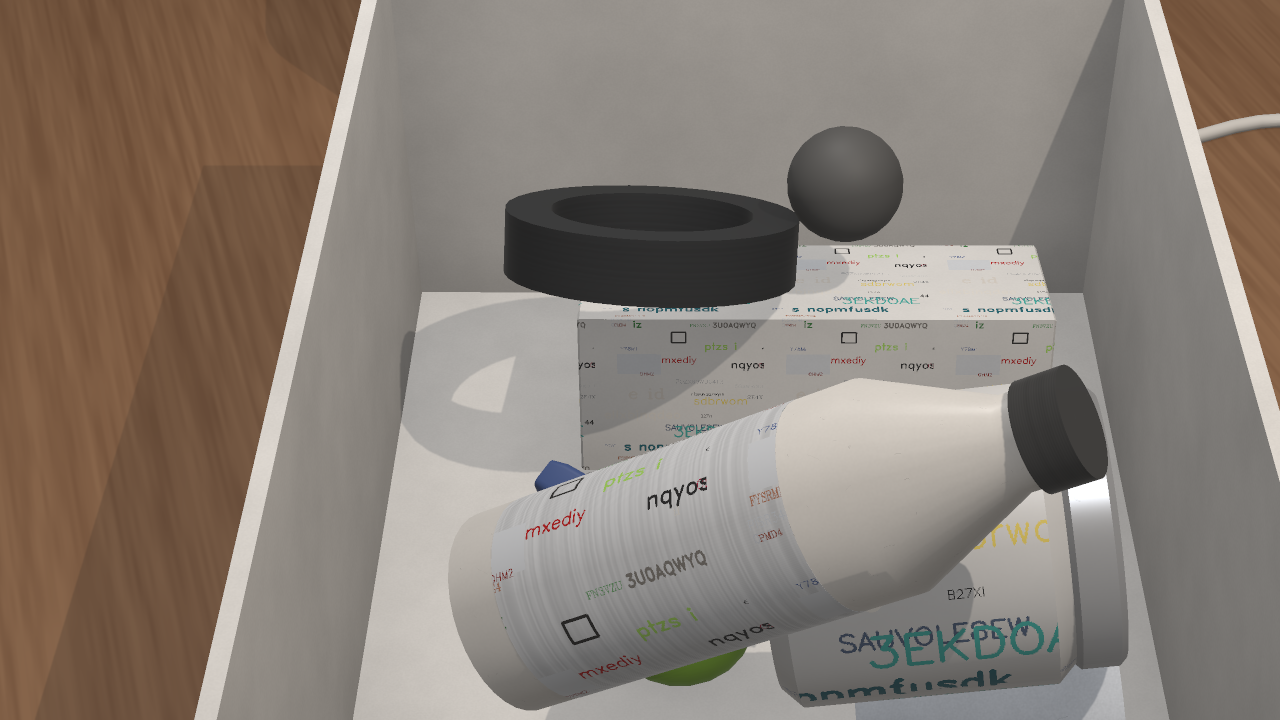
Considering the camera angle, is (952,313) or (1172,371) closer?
(1172,371)

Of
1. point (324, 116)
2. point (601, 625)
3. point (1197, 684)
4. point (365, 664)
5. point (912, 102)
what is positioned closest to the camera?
point (601, 625)

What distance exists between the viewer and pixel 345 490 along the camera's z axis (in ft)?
2.509

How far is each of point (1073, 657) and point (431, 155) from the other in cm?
39.4

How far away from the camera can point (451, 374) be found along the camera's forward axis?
92.4 centimetres

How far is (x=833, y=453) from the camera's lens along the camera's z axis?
1.808 feet

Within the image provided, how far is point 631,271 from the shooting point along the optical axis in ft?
2.530

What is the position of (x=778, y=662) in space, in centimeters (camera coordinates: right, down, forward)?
(4.0, 8.7, 63.5)

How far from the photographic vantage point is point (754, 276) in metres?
0.786

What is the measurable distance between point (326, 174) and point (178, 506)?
188mm

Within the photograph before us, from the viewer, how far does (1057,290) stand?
0.956m

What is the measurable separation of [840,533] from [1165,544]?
270mm

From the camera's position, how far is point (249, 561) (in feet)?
1.997

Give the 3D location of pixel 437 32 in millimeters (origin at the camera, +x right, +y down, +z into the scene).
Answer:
(-81, -131, 879)

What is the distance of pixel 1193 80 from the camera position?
1.087 metres

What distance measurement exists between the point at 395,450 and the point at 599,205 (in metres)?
0.131

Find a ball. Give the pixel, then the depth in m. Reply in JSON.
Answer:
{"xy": [845, 184], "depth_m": 0.793}

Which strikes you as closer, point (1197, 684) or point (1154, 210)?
point (1197, 684)
